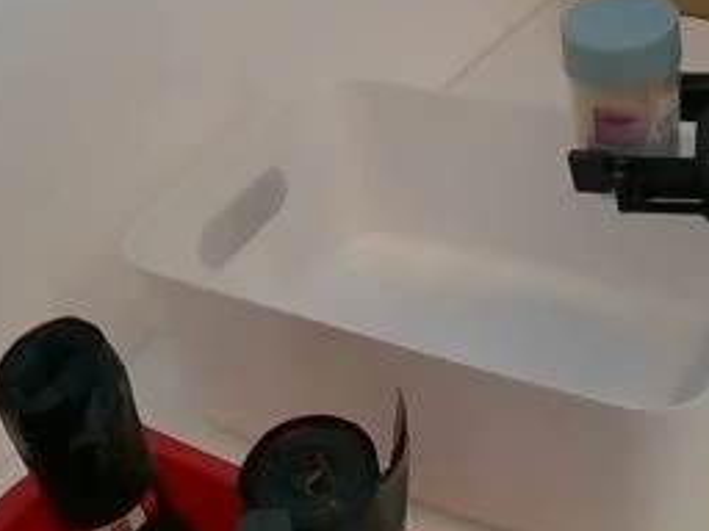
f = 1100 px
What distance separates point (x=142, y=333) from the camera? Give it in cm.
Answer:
~66.1 cm
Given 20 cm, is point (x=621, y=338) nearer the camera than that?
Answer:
no
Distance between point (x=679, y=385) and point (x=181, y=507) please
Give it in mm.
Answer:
~259 mm
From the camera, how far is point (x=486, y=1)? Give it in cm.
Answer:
~87.9 cm
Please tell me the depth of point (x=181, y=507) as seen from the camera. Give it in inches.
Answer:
~19.5 in
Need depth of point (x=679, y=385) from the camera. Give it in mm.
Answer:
~567 mm
